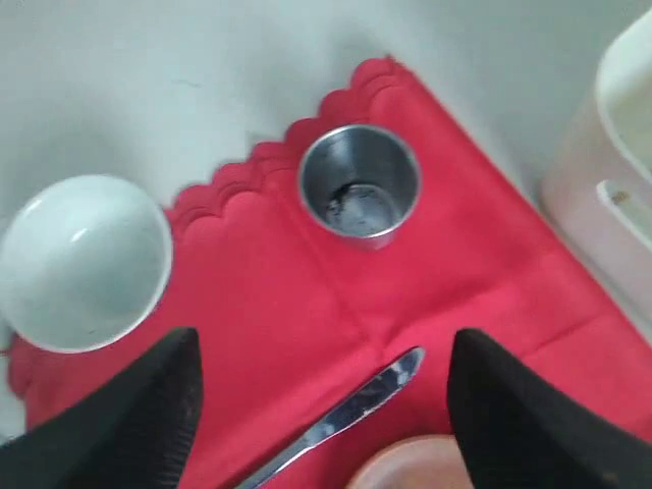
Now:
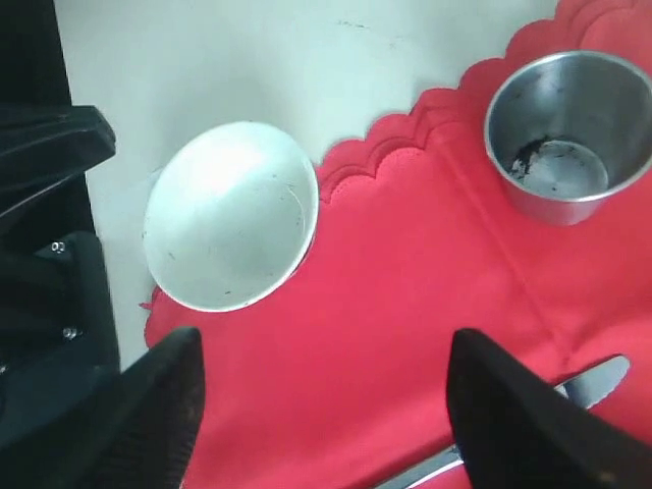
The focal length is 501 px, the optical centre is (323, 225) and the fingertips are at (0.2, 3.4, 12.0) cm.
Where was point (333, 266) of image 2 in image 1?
[190, 297]
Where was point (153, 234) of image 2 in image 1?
[7, 282]
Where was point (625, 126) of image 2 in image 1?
[400, 176]
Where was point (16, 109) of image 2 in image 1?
out of view
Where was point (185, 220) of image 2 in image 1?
[41, 266]
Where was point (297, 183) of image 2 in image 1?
[149, 227]
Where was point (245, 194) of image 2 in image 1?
[98, 238]
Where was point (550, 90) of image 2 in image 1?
[346, 150]
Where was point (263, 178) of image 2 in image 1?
[115, 223]
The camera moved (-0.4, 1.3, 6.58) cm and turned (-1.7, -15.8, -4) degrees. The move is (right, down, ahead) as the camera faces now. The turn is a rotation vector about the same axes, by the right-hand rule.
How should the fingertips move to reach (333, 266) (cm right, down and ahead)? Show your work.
Same point in image 1: (190, 297)
Lens distortion: small
Corrected for the turn = (190, 297) rotated by (1.7, 15.8, 4) degrees = (327, 275)
Disparity in y = 275 - 266 = 9 px, too small to triangulate
Depth ~ 34.0 cm
Right of the camera = (x - centre x) * depth / focal length = (333 - 323) * 34.0 / 501 = 0.7 cm
Down from the camera = (y - centre y) * depth / focal length = (266 - 225) * 34.0 / 501 = 2.8 cm
From the fingertips = (right, down, depth) - fingertips = (0.7, 2.8, 34.0) - (0.2, 3.4, 12.0) = (0.5, -0.6, 22.0) cm
Between the fingers? no
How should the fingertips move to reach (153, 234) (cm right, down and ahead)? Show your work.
Same point in image 1: (7, 282)
Lens distortion: small, but there's too little parallax to triangulate reliably
Depth ~ 33.7 cm
Right of the camera = (x - centre x) * depth / focal length = (153 - 323) * 33.7 / 501 = -11.4 cm
Down from the camera = (y - centre y) * depth / focal length = (234 - 225) * 33.7 / 501 = 0.6 cm
From the fingertips = (right, down, depth) - fingertips = (-11.4, 0.6, 33.7) - (0.2, 3.4, 12.0) = (-11.6, -2.8, 21.7) cm
Between the fingers? no
